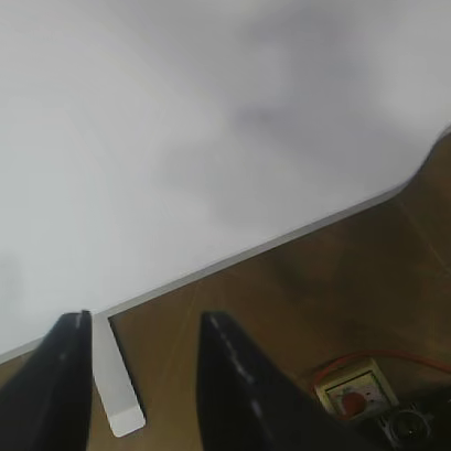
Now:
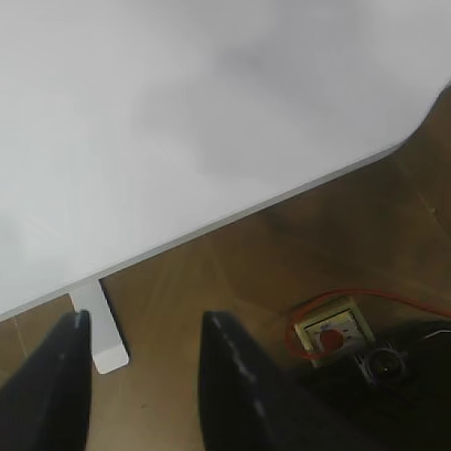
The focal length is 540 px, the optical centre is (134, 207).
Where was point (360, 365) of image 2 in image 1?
[383, 428]
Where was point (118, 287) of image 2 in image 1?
[134, 345]
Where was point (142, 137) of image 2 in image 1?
[156, 181]
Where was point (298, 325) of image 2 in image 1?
[319, 388]
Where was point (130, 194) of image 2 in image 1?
[144, 234]
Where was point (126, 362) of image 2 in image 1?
[142, 424]
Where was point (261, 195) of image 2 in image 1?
[269, 234]
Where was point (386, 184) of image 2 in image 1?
[402, 244]
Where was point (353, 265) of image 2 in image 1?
[372, 325]
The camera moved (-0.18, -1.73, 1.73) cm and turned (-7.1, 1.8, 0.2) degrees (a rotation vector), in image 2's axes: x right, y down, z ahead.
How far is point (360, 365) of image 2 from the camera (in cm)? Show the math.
In image 1: (383, 428)
Lens distortion: small
Corrected for the turn = (383, 428) rotated by (7.1, -1.8, -0.2) degrees = (354, 350)
Disparity in y = 350 − 365 = -15 px
Pixels from centre = 350 − 207 = 143 px
Depth = (focal length × move down − pixels from centre × move ahead) / disparity = (540 × (-1.73) − 143 × 1.73) / (-15) = (-934.2 − 247.39) / (-15) = -1181.59 / (-15) = 78.8 cm
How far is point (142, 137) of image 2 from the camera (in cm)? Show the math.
In image 1: (156, 181)
Lens distortion: small
Corrected for the turn = (156, 181) rotated by (7.1, -1.8, -0.2) degrees = (139, 113)
Disparity in y = 113 − 137 = -24 px
Pixels from centre = 113 − 207 = -94 px
Depth = (focal length × move down − pixels from centre × move ahead) / disparity = (540 × (-1.73) − (-94) × 1.73) / (-24) = (-934.2 − (-162.62)) / (-24) = -771.58 / (-24) = 32.1 cm
